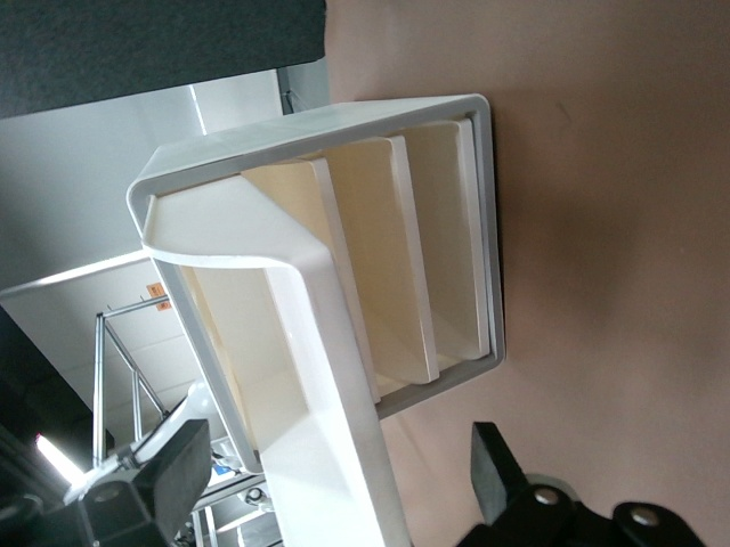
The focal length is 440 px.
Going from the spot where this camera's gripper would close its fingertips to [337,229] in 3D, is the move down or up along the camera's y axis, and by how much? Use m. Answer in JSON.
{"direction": "up", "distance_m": 0.102}

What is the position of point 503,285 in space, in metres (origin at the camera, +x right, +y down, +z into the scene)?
(0.136, 0.007, 0.445)

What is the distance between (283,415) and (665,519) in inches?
14.68

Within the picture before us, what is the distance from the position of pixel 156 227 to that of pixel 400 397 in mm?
307

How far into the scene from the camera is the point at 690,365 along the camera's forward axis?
27.2 cm

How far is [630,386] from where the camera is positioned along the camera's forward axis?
1.064 feet

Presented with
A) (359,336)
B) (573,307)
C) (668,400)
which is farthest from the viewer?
(359,336)

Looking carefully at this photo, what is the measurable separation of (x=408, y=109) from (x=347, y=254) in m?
0.13

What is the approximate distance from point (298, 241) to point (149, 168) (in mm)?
218

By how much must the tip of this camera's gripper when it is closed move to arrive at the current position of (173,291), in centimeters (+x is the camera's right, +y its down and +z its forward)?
(-13.2, -5.3, 15.7)

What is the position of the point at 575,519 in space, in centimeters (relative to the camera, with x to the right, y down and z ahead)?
(4.7, 5.5, 9.9)

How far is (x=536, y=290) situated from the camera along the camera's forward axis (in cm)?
39.6

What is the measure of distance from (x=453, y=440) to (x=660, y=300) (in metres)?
0.50

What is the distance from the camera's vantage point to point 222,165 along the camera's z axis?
30.5 cm

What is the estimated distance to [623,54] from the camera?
9.97 inches

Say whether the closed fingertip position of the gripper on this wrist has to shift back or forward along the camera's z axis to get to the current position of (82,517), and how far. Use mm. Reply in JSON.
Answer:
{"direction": "back", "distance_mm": 67}

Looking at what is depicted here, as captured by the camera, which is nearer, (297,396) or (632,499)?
(632,499)

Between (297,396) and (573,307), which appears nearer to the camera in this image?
(573,307)

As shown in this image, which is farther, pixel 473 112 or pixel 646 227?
pixel 473 112

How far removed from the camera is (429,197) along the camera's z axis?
16.52 inches

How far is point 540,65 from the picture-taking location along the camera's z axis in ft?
1.03

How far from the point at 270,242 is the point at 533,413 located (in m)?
0.38

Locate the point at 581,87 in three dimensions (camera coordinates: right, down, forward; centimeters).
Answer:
(13.9, -12.5, 28.7)

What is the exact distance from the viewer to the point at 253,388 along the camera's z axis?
431 mm

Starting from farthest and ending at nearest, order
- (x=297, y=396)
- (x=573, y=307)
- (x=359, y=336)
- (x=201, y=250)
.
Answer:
(x=297, y=396) → (x=359, y=336) → (x=573, y=307) → (x=201, y=250)

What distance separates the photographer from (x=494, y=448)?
13.0 centimetres

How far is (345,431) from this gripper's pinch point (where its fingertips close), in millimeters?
42
